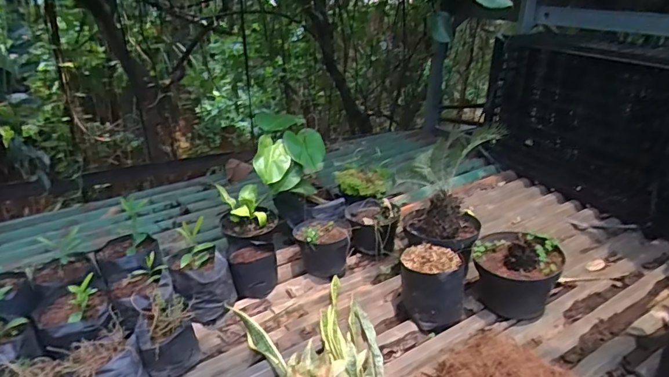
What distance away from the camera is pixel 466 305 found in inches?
46.94

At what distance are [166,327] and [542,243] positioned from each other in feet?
2.967

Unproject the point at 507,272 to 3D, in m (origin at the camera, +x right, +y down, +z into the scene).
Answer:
(0.408, 0.199, 1.089)

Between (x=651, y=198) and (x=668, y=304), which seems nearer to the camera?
(x=668, y=304)

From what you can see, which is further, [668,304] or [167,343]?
[668,304]

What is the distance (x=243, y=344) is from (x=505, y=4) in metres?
1.173

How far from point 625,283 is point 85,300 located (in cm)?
135.9

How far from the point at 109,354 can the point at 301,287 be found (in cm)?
49.7

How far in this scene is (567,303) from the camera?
117.3 centimetres

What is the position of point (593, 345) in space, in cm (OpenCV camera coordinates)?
(59.9, 36.4, 106.7)

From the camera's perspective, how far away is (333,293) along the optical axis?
119.9cm

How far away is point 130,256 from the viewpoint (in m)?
1.169

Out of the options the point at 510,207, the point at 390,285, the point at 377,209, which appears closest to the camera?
the point at 390,285

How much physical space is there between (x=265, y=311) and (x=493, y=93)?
1295 millimetres

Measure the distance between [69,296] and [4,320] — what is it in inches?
4.93

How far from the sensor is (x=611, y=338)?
42.13 inches

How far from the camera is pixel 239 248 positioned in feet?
4.252

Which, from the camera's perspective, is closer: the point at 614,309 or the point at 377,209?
the point at 614,309

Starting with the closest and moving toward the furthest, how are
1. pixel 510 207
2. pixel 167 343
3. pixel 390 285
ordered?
pixel 167 343 < pixel 390 285 < pixel 510 207

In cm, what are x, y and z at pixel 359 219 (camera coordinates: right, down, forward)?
(7.7, 9.7, 144.2)

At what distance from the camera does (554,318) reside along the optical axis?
45.16 inches

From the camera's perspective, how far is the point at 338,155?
7.079ft

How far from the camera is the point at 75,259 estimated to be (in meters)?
1.192
